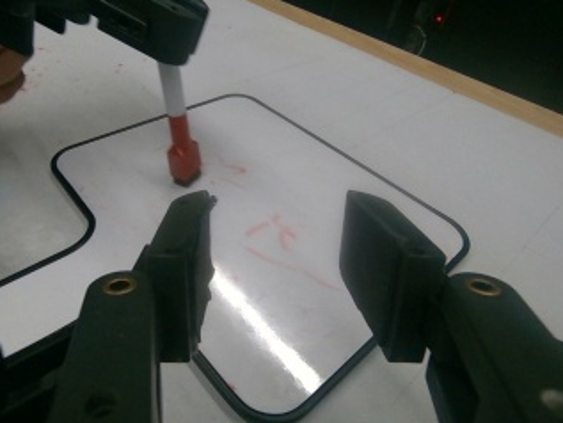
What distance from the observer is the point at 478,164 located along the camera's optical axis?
0.925 feet

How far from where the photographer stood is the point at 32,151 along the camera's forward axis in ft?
0.751

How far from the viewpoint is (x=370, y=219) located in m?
0.088

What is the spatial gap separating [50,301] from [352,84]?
0.980 ft

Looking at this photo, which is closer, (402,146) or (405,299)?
(405,299)

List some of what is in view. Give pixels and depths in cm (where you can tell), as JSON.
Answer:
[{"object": "marker", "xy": [176, 132], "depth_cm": 19.4}, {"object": "small whiteboard", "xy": [137, 246]}]

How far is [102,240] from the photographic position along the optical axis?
18.2 centimetres

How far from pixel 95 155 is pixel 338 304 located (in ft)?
0.554

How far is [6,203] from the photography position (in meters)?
0.195

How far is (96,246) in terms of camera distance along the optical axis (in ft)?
0.586

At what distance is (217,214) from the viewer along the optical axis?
0.675 ft

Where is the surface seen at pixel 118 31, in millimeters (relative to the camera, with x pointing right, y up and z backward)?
(-66, 73, -150)

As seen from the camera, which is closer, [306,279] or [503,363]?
[503,363]

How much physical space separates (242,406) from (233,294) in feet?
0.156

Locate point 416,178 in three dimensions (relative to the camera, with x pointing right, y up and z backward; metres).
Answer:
(0.087, 0.021, -0.261)

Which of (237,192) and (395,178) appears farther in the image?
(395,178)

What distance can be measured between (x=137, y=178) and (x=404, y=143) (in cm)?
19.0

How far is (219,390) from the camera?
0.141m
